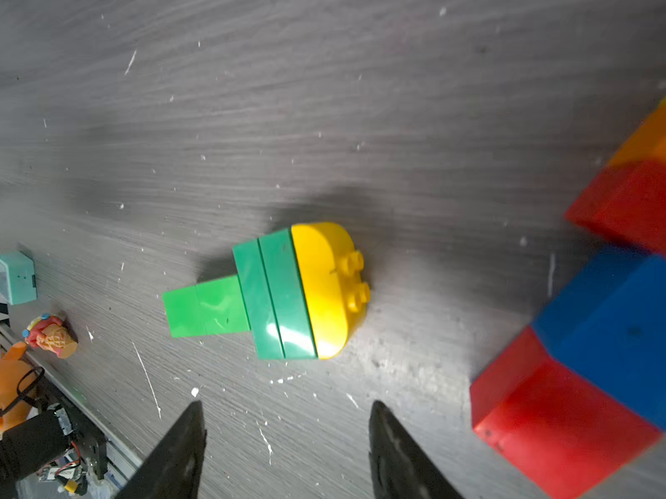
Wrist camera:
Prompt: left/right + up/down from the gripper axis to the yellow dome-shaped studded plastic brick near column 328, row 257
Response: 2 cm to the right, then 3 cm up

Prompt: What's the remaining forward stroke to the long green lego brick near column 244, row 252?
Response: ~7 cm

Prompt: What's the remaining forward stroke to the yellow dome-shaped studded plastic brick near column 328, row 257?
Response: ~5 cm

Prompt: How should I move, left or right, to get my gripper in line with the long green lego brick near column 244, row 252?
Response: left

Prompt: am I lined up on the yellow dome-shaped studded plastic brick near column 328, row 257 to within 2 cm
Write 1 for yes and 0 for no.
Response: 0

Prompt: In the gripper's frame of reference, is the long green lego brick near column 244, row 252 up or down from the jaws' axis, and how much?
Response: 2 cm up

